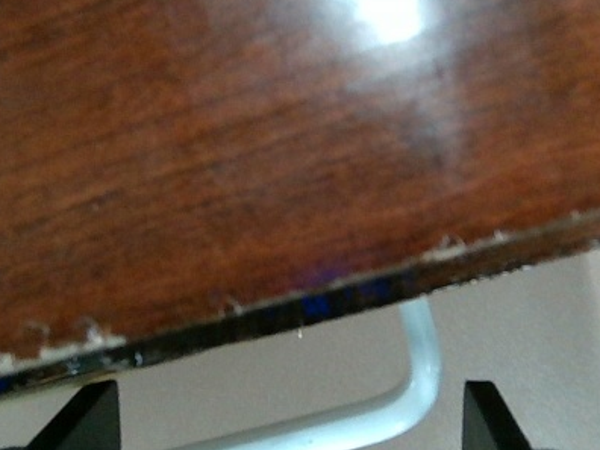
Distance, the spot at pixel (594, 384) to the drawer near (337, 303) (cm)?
24.1 centimetres.
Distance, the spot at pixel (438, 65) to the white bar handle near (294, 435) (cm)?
9.5 centimetres.
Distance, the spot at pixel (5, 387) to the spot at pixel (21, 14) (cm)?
5.9 centimetres.
